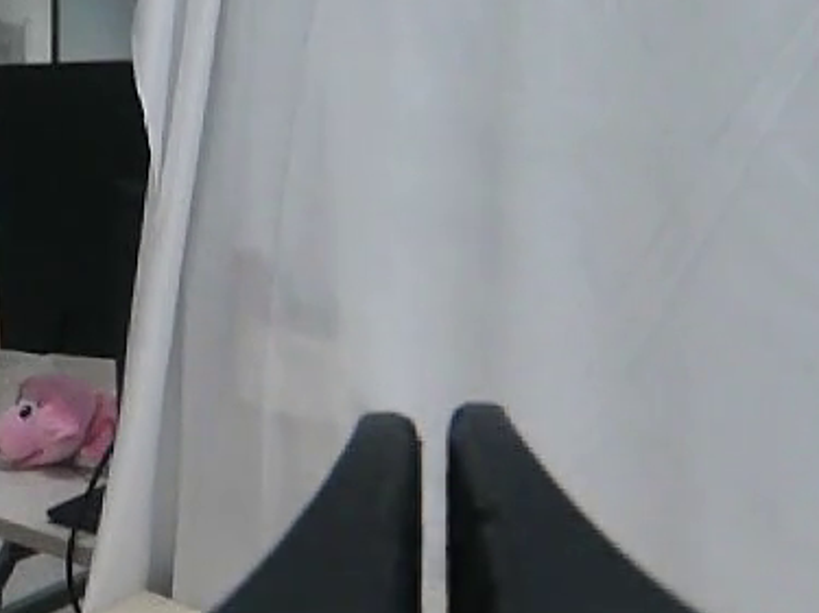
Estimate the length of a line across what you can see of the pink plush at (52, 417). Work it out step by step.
True size ≈ 11.4 cm
Opposite edges: (52, 376), (52, 463)
Size in the image = 463 - 376 = 87 px
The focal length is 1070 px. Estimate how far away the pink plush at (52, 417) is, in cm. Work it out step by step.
Depth = focal length × true size / size in the image = 1070 × 11.4 / 87 = 140.2 cm
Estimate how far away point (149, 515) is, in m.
1.067
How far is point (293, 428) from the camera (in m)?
0.966
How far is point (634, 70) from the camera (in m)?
0.794
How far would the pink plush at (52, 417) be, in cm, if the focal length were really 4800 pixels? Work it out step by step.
Depth = focal length × true size / size in the image = 4800 × 11.4 / 87 = 629.0 cm
